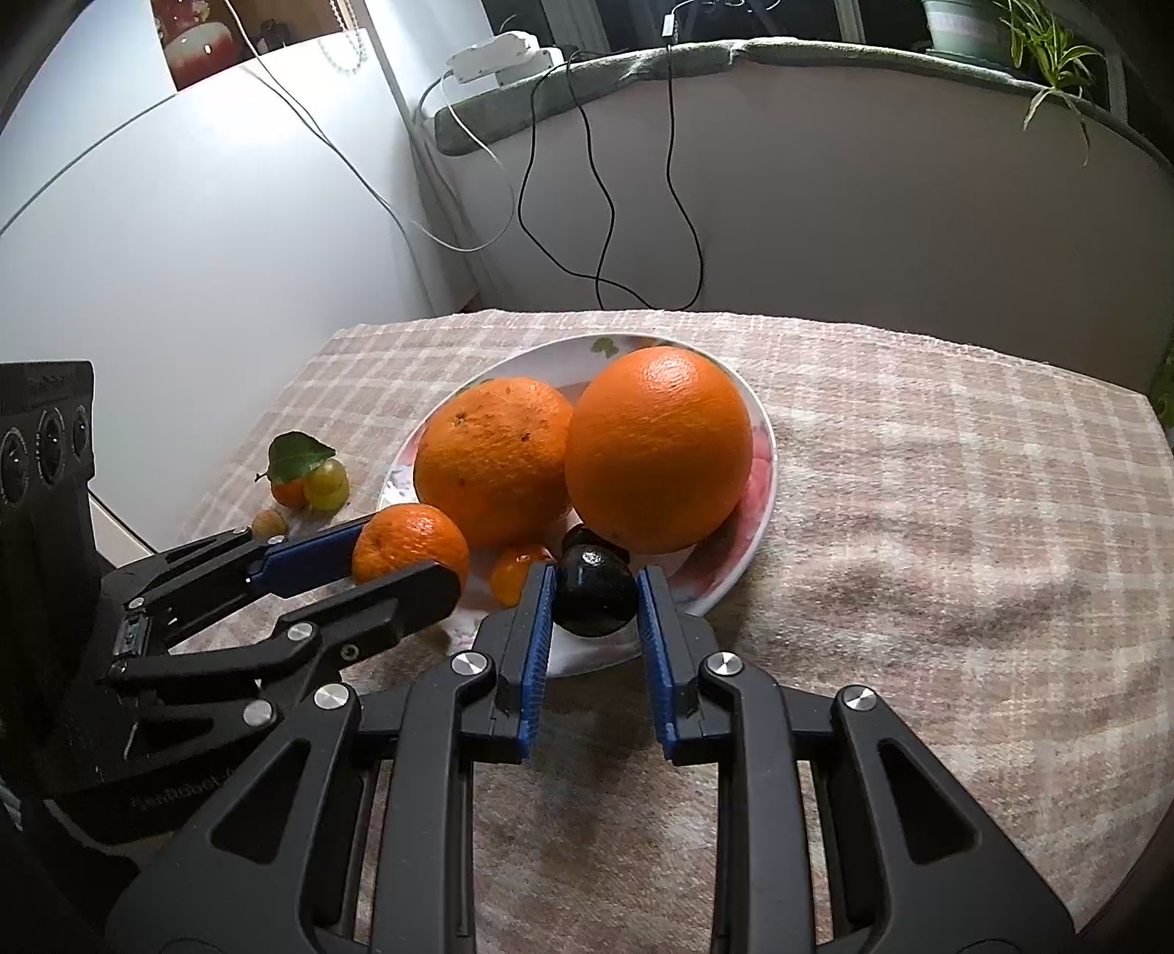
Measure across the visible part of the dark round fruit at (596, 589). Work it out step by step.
Real size ≈ 2.5 cm
Opposite edges: (593, 637), (599, 546)
Size in pixels = √((599 − 593)² + (637 − 546)²) = 91 px
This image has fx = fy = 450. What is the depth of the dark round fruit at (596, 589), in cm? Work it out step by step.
Distance = focal length × real size / size in pixels = 450 × 2.5 / 91 = 12.4 cm
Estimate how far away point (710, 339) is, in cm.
26.9
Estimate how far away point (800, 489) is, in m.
0.184
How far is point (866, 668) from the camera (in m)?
0.127
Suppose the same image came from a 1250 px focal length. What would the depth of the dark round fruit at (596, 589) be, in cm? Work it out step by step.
Distance = focal length × real size / size in pixels = 1250 × 2.5 / 91 = 34.3 cm
